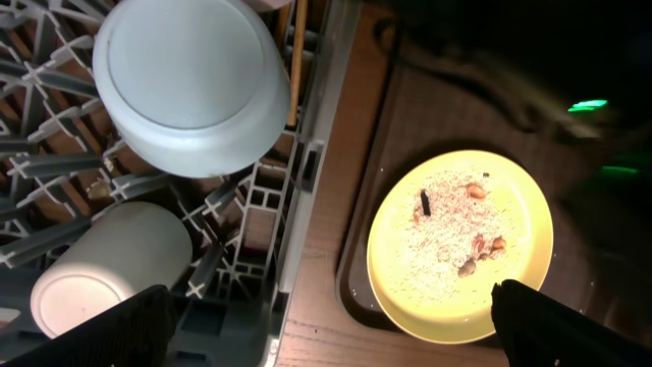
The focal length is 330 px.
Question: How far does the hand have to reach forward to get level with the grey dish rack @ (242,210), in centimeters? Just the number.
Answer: 17.1

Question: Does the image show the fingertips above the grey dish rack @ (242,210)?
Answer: no

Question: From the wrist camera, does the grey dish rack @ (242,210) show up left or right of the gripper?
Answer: left

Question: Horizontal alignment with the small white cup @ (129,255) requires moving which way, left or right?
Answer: left

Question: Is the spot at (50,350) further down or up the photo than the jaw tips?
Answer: down

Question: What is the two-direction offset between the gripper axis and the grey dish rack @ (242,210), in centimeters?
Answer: left: 7.2, then down: 7.1

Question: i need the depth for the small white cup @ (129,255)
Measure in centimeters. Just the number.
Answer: 20.1

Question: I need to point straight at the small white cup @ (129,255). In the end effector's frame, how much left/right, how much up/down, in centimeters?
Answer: left: 12.1, then down: 5.6

